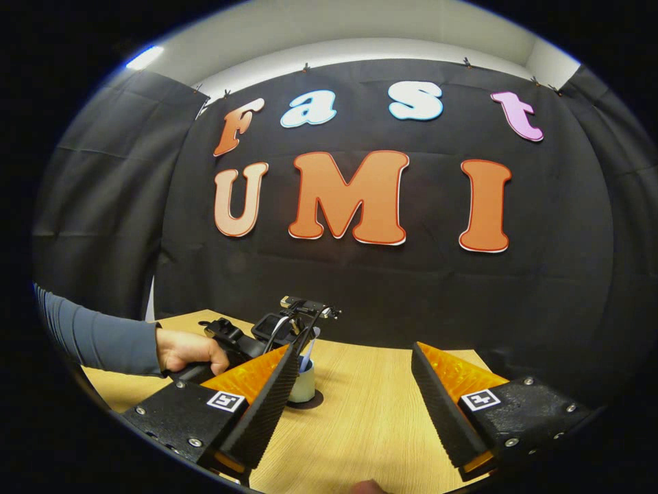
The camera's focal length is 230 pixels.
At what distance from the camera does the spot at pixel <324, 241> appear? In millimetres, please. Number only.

648

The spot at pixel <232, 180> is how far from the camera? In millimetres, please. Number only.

784

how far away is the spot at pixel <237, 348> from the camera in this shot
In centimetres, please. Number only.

28.8

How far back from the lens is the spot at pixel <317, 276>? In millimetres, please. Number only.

666

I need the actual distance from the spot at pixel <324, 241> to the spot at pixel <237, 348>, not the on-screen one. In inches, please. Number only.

17.0

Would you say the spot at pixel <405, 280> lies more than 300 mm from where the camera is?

yes

